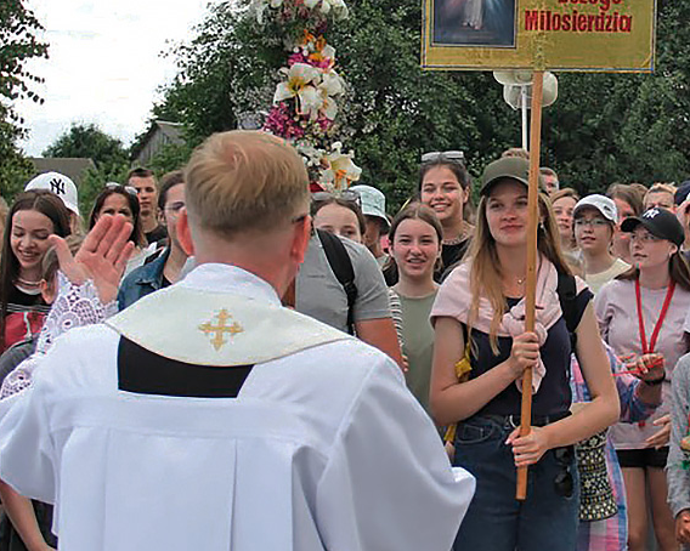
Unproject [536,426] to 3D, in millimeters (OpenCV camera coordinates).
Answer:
(648, 512, 4611)

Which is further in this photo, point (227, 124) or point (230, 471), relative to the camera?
point (227, 124)

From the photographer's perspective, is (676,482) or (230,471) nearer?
(230,471)

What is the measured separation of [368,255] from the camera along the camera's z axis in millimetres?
4836

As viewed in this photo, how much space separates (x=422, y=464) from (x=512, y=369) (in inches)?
81.2

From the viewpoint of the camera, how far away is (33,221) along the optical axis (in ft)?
17.4

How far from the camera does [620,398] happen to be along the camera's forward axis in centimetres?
521

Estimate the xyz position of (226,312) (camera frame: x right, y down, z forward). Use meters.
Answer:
(-0.21, 0.06, 2.44)

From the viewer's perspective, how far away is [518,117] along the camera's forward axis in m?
27.3

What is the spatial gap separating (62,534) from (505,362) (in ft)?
7.35

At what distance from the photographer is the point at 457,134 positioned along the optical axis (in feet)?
81.5

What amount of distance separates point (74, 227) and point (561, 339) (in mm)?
2137

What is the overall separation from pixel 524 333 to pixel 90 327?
214 centimetres

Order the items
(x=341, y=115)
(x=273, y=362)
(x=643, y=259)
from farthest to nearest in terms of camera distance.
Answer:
1. (x=341, y=115)
2. (x=643, y=259)
3. (x=273, y=362)

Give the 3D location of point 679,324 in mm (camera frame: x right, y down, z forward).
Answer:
(1597, 238, 6416)

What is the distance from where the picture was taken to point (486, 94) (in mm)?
26640

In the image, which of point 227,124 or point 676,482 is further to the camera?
point 227,124

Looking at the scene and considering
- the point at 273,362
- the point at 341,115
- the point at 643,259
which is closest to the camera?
the point at 273,362

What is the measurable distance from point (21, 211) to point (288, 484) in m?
3.25

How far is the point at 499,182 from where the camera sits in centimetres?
482

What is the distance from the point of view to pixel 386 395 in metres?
2.42

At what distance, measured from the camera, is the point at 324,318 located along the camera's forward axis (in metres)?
4.65

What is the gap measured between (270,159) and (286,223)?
0.40 feet
